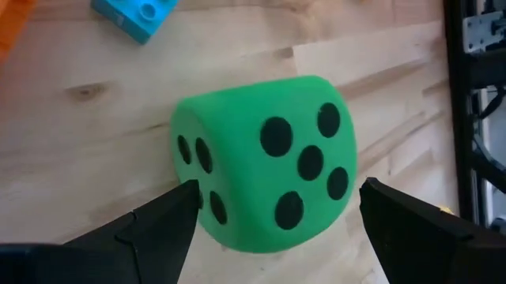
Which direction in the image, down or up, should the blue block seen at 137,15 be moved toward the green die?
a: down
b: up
a: down
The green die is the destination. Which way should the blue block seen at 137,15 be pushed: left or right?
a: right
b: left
a: right
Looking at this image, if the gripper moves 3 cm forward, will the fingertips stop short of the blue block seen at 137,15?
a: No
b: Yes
b: Yes
